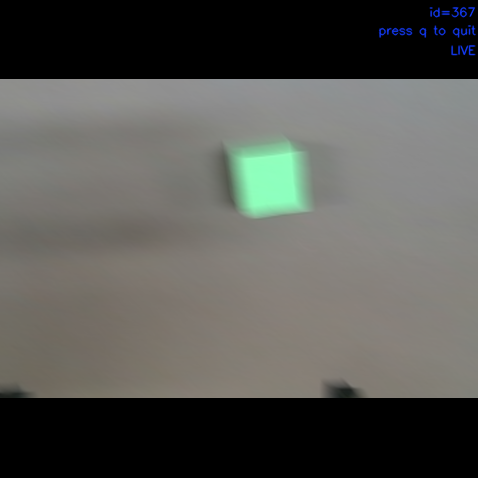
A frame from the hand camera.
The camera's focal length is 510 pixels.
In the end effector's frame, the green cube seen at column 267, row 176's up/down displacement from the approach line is 5.2cm up.
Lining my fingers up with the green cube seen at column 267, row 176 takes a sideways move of 6.3cm right.
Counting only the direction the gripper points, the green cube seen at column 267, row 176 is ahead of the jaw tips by 32.2cm.
